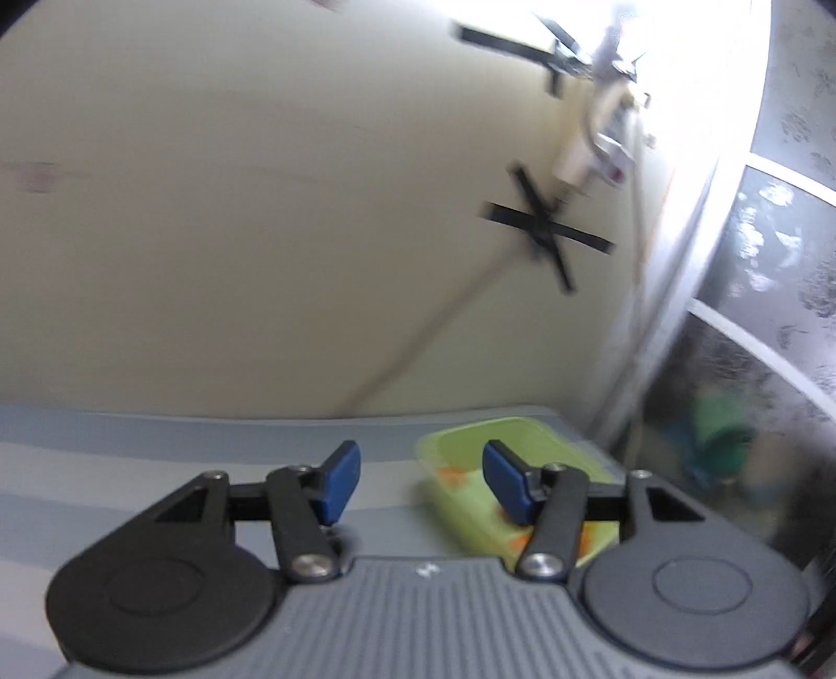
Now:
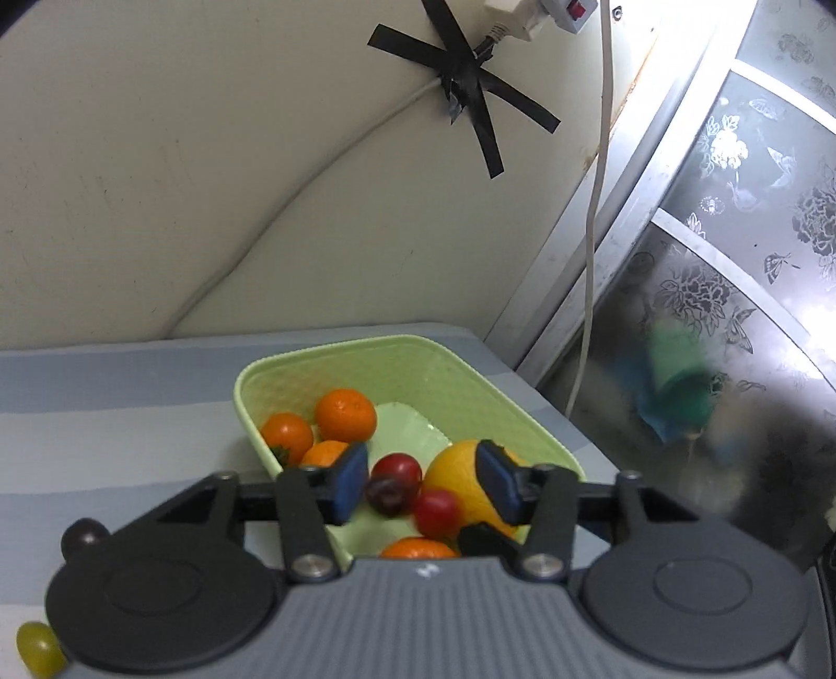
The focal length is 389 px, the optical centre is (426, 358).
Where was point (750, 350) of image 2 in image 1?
[771, 406]
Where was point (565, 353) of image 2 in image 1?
[628, 422]
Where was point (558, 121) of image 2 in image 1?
[614, 245]
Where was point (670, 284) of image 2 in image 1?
[704, 360]
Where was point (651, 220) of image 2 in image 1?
[687, 309]
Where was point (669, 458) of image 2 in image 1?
[712, 501]
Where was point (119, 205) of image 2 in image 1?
[322, 328]
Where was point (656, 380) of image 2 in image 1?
[699, 439]
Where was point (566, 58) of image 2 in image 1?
[613, 195]
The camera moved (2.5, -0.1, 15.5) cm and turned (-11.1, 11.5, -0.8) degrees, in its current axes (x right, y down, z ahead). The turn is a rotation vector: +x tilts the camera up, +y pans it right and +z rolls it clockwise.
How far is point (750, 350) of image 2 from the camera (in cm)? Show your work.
Same point in image 1: (771, 406)
Lens distortion: too large to triangulate
Depth by eye ≈ 35.9 cm
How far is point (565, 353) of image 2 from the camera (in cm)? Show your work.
Same point in image 1: (628, 422)
Lens distortion: too large to triangulate
Depth by eye ≈ 54.9 cm
